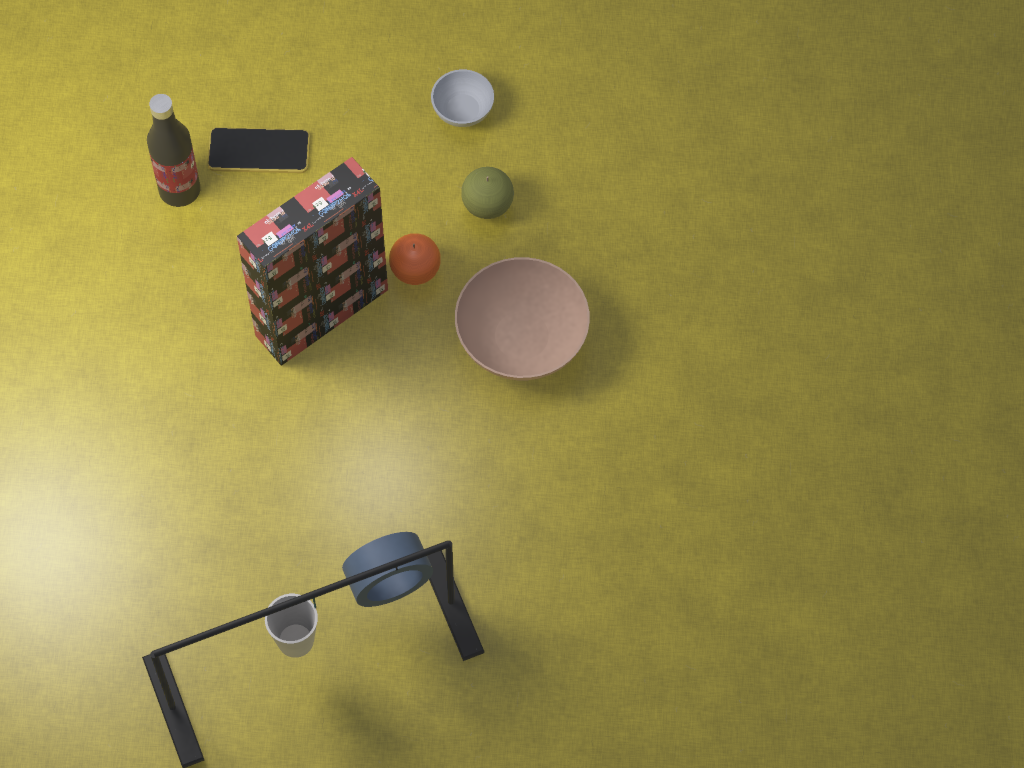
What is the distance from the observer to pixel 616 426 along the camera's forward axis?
3.55m

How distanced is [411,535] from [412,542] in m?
0.01

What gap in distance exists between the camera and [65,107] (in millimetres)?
3760

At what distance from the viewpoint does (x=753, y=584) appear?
3452 millimetres

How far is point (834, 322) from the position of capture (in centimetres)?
361.9

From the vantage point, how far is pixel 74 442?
3.53 m

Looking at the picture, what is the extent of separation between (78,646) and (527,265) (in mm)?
801

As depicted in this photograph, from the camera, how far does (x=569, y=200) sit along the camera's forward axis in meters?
3.70

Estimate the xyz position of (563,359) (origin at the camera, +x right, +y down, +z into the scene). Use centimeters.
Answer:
(7.1, -3.4, 356.3)

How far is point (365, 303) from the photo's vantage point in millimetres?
3617

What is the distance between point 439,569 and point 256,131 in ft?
2.38

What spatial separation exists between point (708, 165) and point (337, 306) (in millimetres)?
583

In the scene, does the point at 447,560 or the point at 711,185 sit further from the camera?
the point at 711,185

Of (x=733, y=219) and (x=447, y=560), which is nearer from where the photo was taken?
(x=447, y=560)

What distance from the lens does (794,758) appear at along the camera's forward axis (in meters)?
3.35

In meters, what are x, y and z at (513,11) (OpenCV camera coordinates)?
(0.002, -0.549, 3.834)
